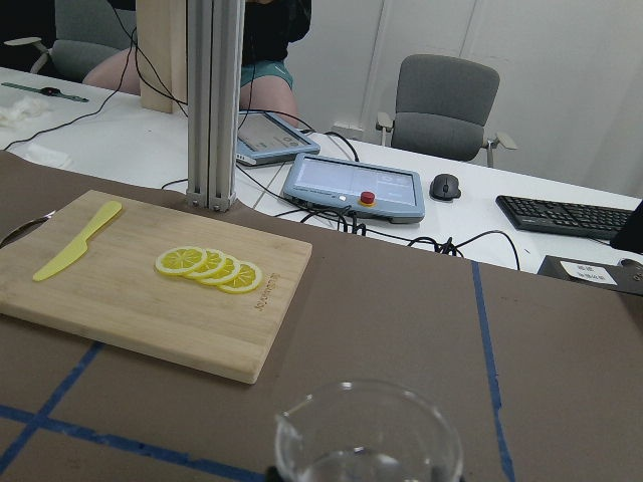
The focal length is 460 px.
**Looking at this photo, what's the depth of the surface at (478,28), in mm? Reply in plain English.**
The surface at (478,28) lies at roughly 2240 mm from the camera.

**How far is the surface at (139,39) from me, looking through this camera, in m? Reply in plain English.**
The depth of the surface at (139,39) is 1.218 m.

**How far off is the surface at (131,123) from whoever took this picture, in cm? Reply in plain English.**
The depth of the surface at (131,123) is 120.8 cm.

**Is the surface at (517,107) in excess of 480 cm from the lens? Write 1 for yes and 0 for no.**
0

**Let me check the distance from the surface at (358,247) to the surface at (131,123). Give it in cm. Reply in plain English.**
The actual distance between the surface at (358,247) and the surface at (131,123) is close to 82.9 cm.

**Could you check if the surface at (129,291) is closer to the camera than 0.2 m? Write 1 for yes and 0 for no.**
0

